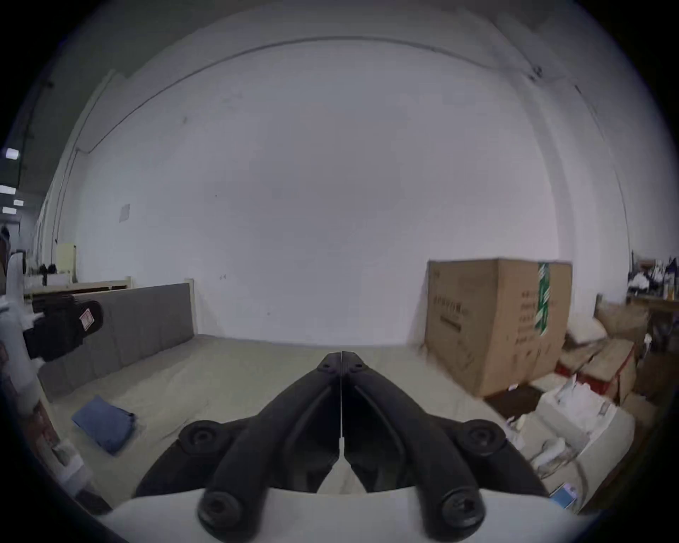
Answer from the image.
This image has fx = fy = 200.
1. Tell me if the point at x=170, y=217 is beyond 2 metres from the camera.
no
2. How far into the scene is the point at x=383, y=131, counting from the camera? [meters] Leave out the unit.
1.073
3. Quick one: depth of the point at x=487, y=158? [meters] Leave out the unit.
1.045
4. Nearer to camera: the point at x=506, y=342, or the point at x=439, y=338?
point at x=506, y=342
5. what is distance of the point at x=364, y=283 to the camera
[meters] Leave out the unit.
1.120
